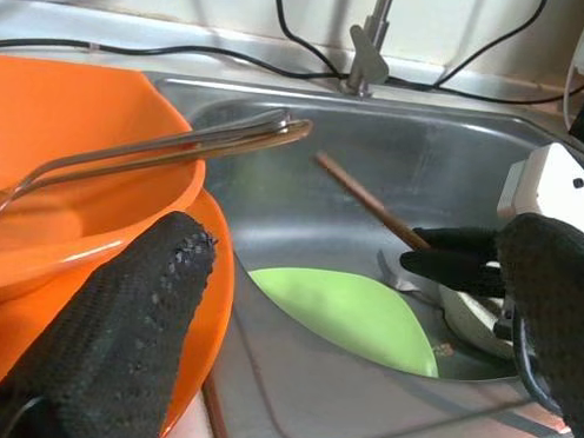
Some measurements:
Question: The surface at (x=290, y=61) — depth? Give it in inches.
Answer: The camera is 22.5in from the surface at (x=290, y=61).

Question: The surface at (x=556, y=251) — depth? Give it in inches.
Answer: The camera is 3.2in from the surface at (x=556, y=251).

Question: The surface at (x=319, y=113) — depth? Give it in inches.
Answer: The camera is 20.4in from the surface at (x=319, y=113).

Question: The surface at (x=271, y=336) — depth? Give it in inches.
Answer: The camera is 8.5in from the surface at (x=271, y=336).

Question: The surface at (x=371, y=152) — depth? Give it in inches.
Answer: The camera is 22.6in from the surface at (x=371, y=152).

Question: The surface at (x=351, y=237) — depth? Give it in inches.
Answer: The camera is 23.7in from the surface at (x=351, y=237).

